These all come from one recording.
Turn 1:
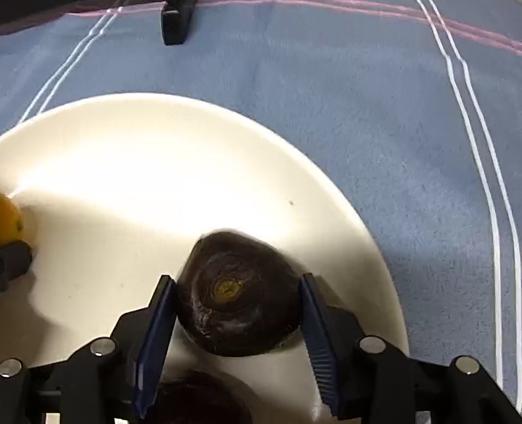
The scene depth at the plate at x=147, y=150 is 150mm.
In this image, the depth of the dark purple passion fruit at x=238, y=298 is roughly 103mm.
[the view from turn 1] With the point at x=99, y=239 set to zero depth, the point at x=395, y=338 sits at -46mm.
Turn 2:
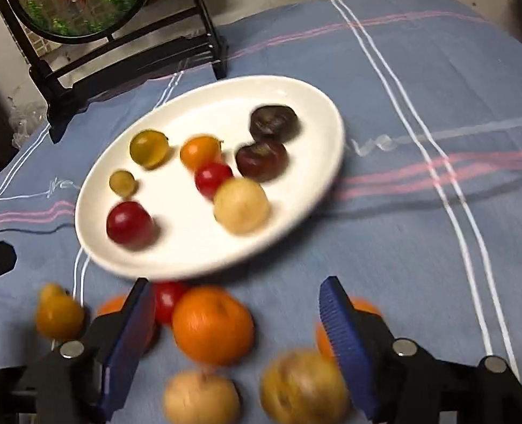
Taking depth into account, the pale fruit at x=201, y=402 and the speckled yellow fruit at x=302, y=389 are 53mm apart.
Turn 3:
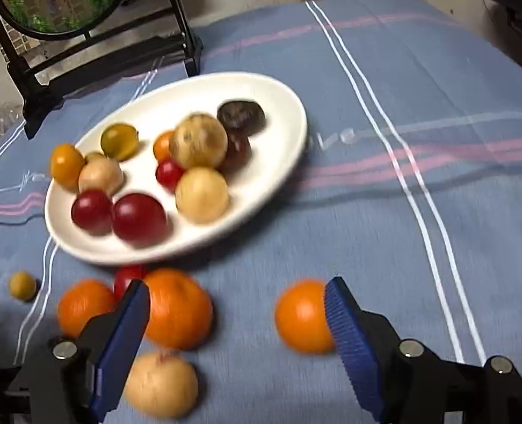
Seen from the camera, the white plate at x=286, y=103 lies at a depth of 288mm.
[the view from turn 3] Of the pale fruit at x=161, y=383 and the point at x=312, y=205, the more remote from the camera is the point at x=312, y=205.
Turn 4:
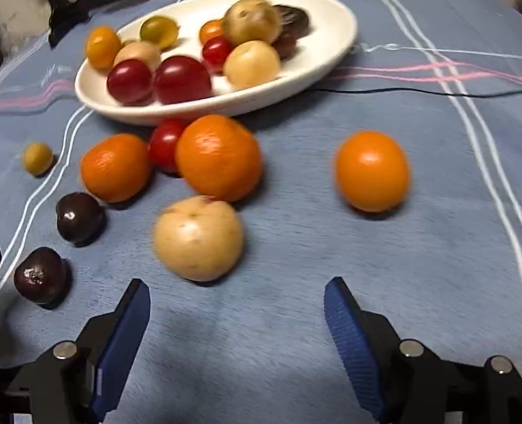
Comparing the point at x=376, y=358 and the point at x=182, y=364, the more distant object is the point at x=182, y=364.
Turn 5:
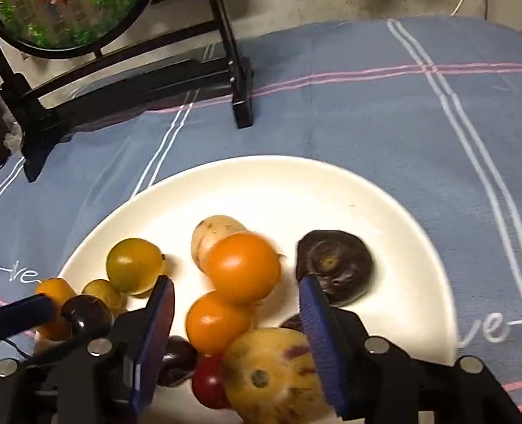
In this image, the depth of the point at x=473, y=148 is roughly 227mm.
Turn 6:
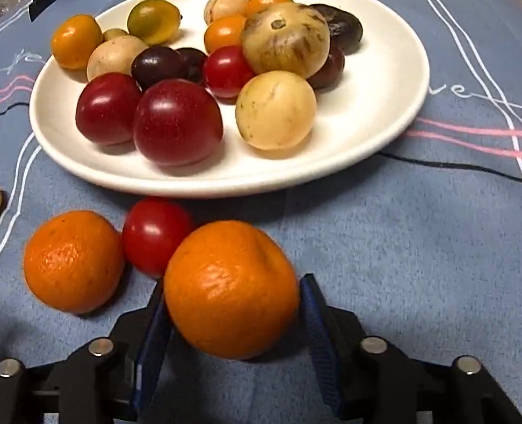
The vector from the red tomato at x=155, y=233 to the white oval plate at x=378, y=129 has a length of 102mm.
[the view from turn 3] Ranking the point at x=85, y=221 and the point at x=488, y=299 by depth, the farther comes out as the point at x=85, y=221.
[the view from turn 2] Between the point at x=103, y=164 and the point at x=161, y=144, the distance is 74mm.
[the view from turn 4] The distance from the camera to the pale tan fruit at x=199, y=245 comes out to 136mm.
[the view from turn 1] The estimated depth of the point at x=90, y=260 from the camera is 138mm.
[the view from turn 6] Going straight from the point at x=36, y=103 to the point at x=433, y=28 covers 313mm.
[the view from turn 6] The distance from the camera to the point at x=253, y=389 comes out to 107mm.
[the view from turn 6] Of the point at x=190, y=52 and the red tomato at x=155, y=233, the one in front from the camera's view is the red tomato at x=155, y=233.
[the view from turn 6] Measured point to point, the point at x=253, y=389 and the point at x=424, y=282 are 80mm apart.
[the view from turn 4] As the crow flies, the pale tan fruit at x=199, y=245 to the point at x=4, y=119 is 353mm.
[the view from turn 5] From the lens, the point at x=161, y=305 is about 101mm away.
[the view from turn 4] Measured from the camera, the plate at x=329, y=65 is 201mm away.
